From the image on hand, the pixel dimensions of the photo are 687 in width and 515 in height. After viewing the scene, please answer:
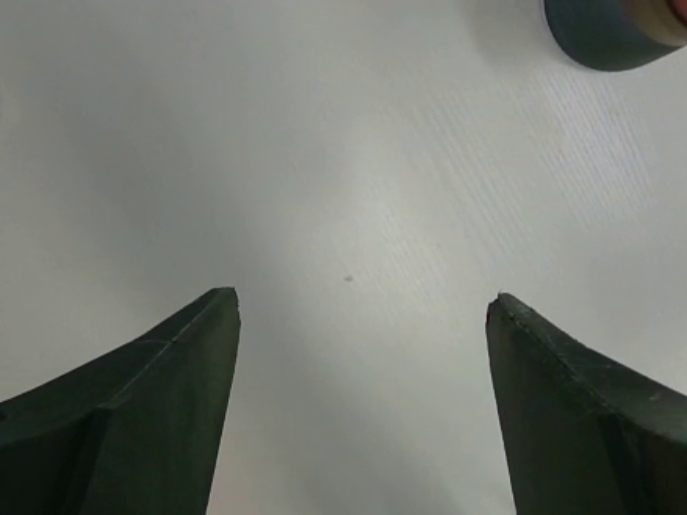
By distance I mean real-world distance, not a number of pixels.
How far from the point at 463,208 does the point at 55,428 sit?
337 mm

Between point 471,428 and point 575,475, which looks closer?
point 575,475

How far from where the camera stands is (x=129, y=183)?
1.191 ft

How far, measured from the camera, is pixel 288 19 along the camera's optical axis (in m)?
0.348

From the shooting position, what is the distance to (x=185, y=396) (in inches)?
4.37

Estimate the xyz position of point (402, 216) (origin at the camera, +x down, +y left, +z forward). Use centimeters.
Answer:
(-2.6, -3.7, 38.2)

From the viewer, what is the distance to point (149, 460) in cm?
9.4

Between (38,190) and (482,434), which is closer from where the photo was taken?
(38,190)

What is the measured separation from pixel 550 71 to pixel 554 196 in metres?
0.078

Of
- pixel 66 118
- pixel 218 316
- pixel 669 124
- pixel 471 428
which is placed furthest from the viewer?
pixel 471 428

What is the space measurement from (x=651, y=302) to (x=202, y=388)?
377 mm

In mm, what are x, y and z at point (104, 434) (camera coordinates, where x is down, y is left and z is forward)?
(22, 30, 77)

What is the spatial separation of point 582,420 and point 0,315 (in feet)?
1.241

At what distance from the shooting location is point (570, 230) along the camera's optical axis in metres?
0.395

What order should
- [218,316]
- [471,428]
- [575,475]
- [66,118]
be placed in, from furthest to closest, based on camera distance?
[471,428] > [66,118] > [218,316] > [575,475]

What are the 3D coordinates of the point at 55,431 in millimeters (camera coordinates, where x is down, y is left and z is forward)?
(19, 32, 69)

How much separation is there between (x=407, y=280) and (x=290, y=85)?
0.142 m

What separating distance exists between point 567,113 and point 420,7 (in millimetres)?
113

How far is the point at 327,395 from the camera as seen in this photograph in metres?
0.408

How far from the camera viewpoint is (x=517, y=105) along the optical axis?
37.1 centimetres

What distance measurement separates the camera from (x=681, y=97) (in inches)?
14.92

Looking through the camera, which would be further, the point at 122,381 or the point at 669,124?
the point at 669,124

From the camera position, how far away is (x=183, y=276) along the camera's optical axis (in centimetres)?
37.9
